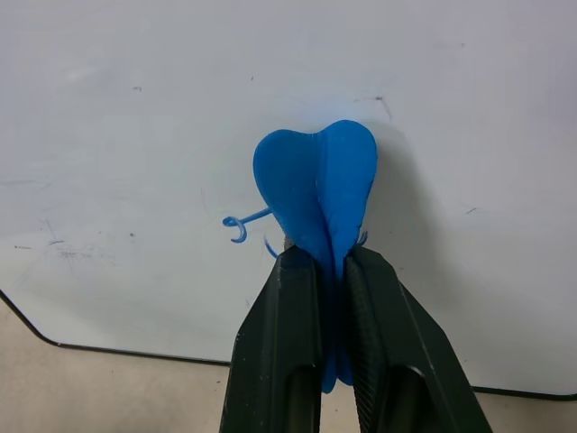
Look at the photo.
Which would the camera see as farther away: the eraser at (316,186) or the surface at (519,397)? The surface at (519,397)
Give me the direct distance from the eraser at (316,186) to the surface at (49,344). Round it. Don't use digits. Twenty-two centimetres
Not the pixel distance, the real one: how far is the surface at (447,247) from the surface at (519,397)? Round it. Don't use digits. Ten centimetres
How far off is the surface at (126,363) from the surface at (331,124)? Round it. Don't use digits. Nineteen centimetres
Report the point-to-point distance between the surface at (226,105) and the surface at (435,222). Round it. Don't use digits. Seven centimetres
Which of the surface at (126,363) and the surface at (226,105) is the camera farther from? The surface at (126,363)
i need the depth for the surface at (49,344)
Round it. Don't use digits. Twenty-two centimetres
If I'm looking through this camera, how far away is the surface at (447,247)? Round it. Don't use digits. Twelve centimetres
